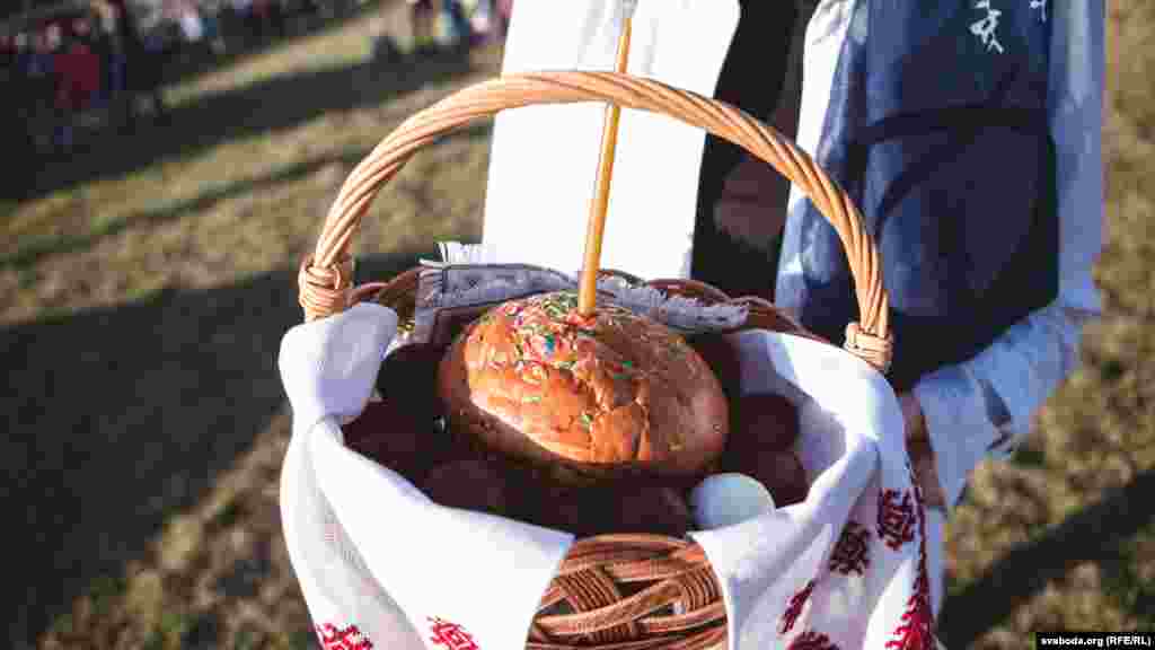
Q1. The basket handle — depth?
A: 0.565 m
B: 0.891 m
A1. A

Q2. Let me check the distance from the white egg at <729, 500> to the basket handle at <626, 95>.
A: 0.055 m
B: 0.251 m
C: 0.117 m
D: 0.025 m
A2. B

